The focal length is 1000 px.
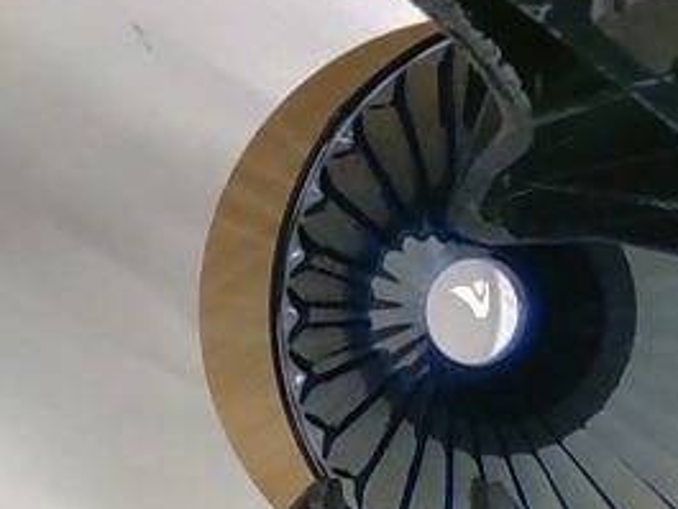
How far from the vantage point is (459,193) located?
19.6 centimetres

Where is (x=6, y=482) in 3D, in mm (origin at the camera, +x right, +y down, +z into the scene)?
(-109, 75, 330)

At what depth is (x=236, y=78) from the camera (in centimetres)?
34.7

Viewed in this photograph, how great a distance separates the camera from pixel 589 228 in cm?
16.7

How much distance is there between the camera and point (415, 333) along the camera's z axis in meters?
0.223

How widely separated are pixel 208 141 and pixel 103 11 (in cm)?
5.3

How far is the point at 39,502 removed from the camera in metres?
0.331

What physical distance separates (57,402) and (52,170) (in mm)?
76

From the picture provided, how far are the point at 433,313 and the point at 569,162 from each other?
0.081 m

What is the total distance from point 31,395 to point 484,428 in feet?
0.591

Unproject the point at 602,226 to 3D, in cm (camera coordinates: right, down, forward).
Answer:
(4.4, -0.5, 16.5)

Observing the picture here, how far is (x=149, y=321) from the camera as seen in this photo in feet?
1.110

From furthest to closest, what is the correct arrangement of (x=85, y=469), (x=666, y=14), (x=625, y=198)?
(x=85, y=469)
(x=625, y=198)
(x=666, y=14)

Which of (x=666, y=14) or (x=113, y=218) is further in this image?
(x=113, y=218)

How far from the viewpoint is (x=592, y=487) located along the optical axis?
7.35 inches

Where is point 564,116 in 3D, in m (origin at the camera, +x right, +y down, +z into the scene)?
(0.029, -0.018, 0.130)

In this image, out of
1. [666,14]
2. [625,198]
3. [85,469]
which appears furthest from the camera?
[85,469]

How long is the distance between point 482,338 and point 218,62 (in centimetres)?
16.2

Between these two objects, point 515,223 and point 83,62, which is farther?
point 83,62

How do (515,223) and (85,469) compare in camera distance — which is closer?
(515,223)

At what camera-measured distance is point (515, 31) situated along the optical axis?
0.102 meters

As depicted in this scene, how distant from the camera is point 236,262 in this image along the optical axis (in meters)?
0.202

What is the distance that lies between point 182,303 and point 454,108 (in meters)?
0.184
